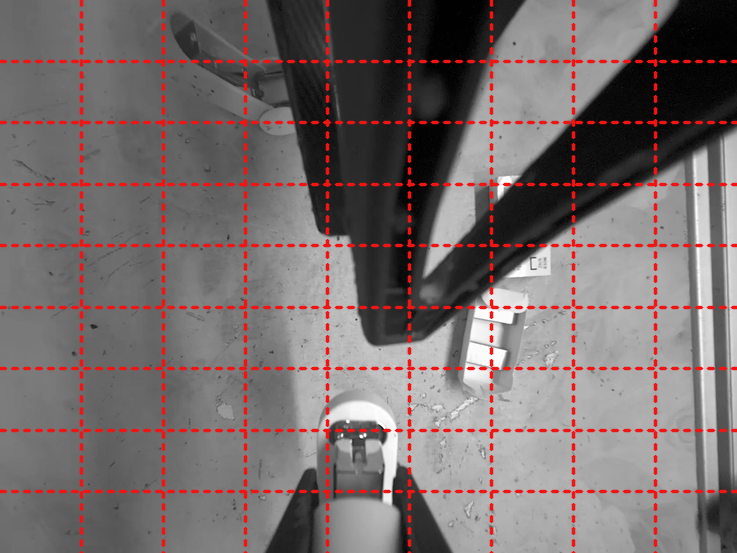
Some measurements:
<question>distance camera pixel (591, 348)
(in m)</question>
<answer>0.203</answer>
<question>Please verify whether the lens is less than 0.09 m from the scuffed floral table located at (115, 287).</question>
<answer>No</answer>
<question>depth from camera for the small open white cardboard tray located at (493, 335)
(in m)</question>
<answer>0.197</answer>
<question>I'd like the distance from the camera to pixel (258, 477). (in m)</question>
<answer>0.195</answer>
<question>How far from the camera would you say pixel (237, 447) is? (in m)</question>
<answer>0.194</answer>
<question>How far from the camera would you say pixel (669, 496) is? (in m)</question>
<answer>0.204</answer>
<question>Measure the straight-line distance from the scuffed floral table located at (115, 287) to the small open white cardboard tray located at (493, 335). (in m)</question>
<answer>0.244</answer>
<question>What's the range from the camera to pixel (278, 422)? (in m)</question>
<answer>0.195</answer>
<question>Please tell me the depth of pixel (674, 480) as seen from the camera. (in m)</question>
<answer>0.204</answer>
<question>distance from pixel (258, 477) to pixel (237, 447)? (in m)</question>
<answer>0.023</answer>
